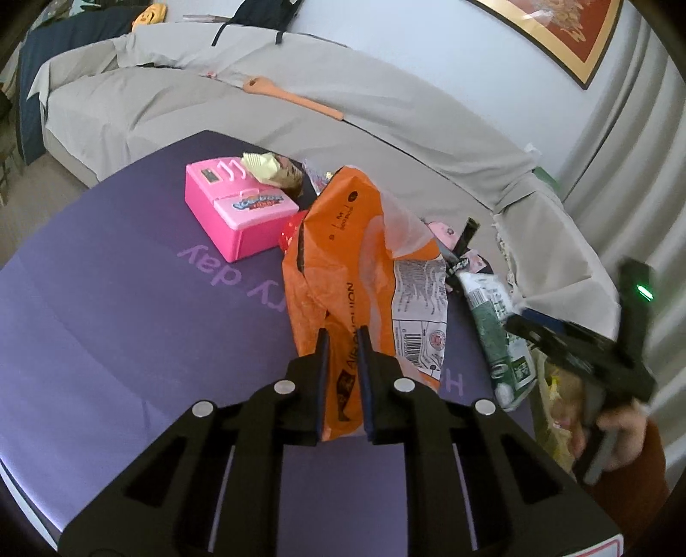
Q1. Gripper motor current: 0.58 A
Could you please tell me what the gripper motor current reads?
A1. 0.58 A

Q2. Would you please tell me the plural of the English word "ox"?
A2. Oxen

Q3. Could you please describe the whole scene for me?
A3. A dark gripper reaches over a purple surface holding a cluster of colourful items and packaging. Behind it is a long seat draped in pale grey fabric, with part of a framed picture on the wall above. At the right, a person's hand holds a black device with a green light.

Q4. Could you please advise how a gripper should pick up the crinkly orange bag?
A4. Pinch a fold gently and lift slowly

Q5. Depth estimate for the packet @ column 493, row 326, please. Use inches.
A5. 10.1 in.

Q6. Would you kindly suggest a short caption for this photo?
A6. Assorted items on a purple table

